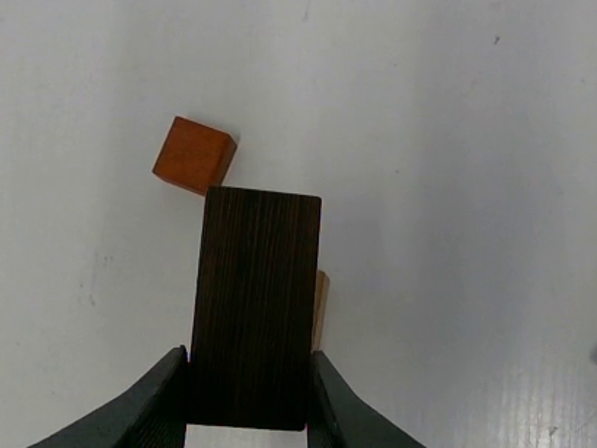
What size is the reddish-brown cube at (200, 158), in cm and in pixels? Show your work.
Physical size ≈ 3.2 cm
Edges: (163, 144), (227, 169)
Apparent size = √((227 − 163)² + (169 − 144)²) = 69 px
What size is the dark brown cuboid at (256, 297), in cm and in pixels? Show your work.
Physical size ≈ 5.8 cm
Edges: (244, 427), (266, 191)
Apparent size = √((266 − 244)² + (427 − 191)²) = 237 px
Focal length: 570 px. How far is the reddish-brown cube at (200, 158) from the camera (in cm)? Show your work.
Distance = focal length × physical size ÷ apparent size = 570 × 3.2 ÷ 69 = 26.4 cm
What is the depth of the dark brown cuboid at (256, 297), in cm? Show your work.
Distance = focal length × physical size ÷ apparent size = 570 × 5.8 ÷ 237 = 13.9 cm
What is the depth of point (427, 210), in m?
0.26
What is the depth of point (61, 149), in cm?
29.3
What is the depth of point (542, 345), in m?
0.24
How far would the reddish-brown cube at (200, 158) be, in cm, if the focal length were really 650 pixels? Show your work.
Distance = focal length × physical size ÷ apparent size = 650 × 3.2 ÷ 69 = 30.1 cm
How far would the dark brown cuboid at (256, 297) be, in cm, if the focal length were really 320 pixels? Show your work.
Distance = focal length × physical size ÷ apparent size = 320 × 5.8 ÷ 237 = 7.8 cm
